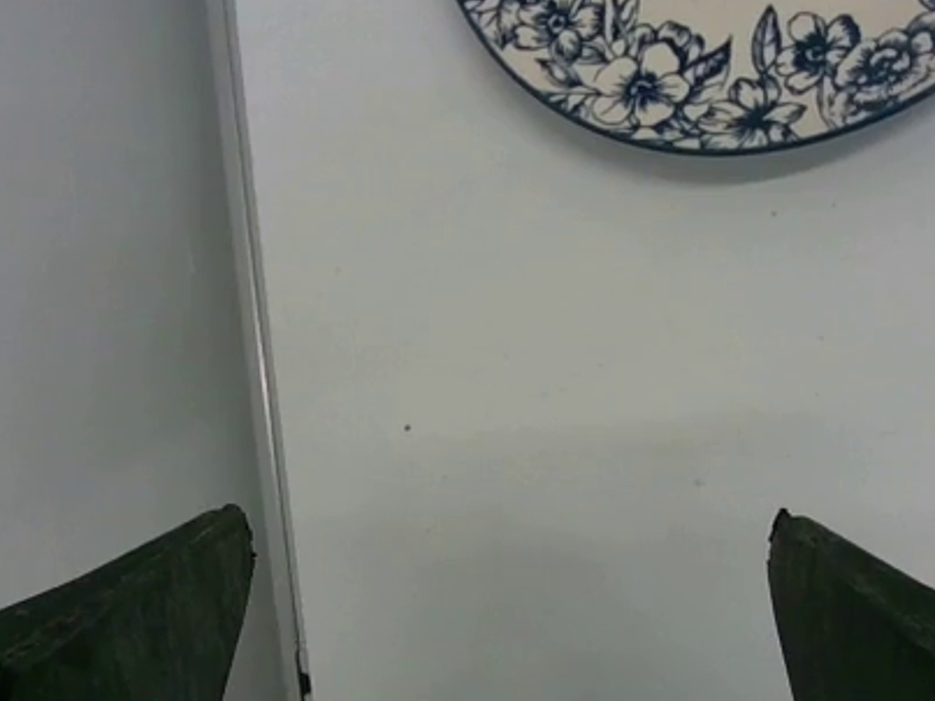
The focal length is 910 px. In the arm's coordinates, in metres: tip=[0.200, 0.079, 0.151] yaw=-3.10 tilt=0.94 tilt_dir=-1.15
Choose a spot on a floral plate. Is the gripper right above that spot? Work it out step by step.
Floral plate: at (692, 8)
Spot straight below the gripper: (743, 469)
Gap right in the picture ~ -0.011 m
Gap up in the picture ~ 0.141 m
Picture right, in the arm's axes = (cos(yaw), sin(yaw)) = (cos(-3.10), sin(-3.10)) = (-0.999, -0.042)
Picture up, in the arm's axes = (-sin(yaw), cos(yaw)) = (0.042, -0.999)
Move = gap right * picture right + gap up * picture up = -0.011 * (-0.999, -0.042) + 0.141 * (0.042, -0.999) = (0.017, -0.140) m
Goal = tip + move = (0.200, 0.079) + (0.017, -0.140) = (0.217, -0.061) m
Distance to move = sqrt(0.017**2 + (-0.140)**2) = 0.141 m
Lined up (within 0.02 m)? 0.141 >= 0.02, so no
